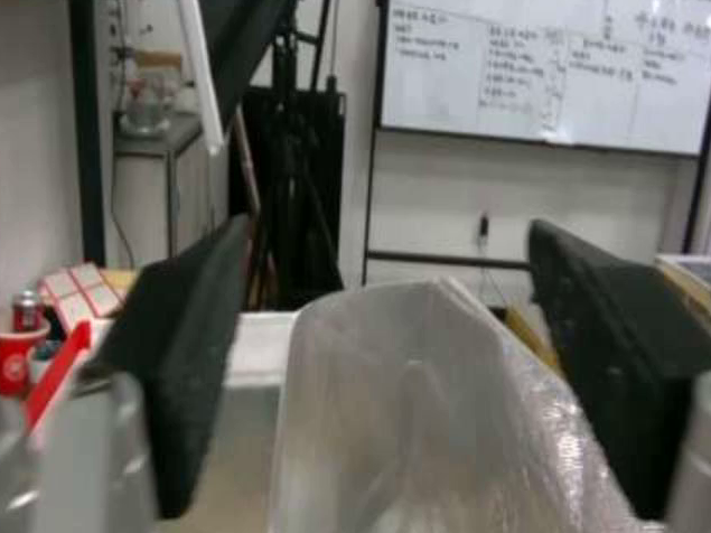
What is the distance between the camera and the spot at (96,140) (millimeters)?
1218

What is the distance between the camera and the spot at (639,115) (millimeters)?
2507

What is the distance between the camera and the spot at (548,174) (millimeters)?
2833

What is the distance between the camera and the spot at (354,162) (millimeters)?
2629

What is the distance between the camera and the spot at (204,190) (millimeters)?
2103

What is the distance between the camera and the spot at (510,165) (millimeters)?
2795

